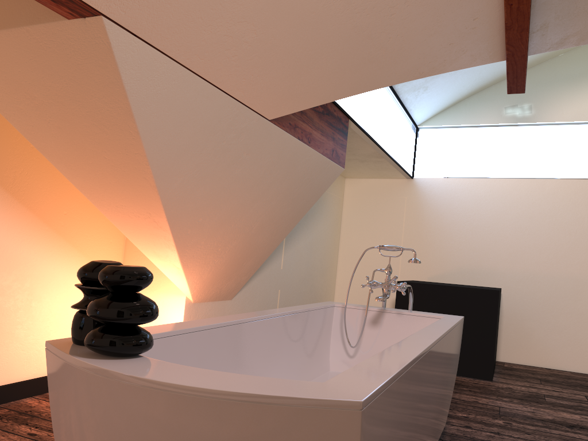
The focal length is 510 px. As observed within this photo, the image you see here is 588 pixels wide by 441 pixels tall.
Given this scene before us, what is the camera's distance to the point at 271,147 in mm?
2649

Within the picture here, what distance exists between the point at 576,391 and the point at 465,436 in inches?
74.5

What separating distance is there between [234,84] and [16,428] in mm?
1895

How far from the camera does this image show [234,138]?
2.35 m

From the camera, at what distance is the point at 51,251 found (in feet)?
9.72

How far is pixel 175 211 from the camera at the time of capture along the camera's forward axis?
2437mm

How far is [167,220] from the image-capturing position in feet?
8.04

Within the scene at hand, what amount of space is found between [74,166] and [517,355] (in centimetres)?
469

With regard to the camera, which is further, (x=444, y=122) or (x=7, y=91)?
(x=444, y=122)

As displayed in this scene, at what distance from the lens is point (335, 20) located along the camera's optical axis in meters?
1.93

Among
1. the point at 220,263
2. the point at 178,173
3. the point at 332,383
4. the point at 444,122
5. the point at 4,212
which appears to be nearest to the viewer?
the point at 332,383

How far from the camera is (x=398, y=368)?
1253mm

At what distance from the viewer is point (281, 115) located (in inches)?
96.9

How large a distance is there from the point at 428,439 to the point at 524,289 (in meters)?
3.77

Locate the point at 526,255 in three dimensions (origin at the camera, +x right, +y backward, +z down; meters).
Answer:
(2.40, -5.26, 0.15)

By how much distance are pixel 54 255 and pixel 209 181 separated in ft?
3.89

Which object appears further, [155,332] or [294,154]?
[294,154]

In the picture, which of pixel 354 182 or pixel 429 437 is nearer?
pixel 429 437

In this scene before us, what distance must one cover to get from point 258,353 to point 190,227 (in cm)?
86

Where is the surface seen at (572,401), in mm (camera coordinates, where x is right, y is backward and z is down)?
(2093, -3829, 1206)

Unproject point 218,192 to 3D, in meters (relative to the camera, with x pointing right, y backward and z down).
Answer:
(-0.38, -2.59, -0.25)

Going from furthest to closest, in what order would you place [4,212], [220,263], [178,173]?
[220,263] → [4,212] → [178,173]

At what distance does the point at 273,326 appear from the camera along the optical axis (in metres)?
2.21
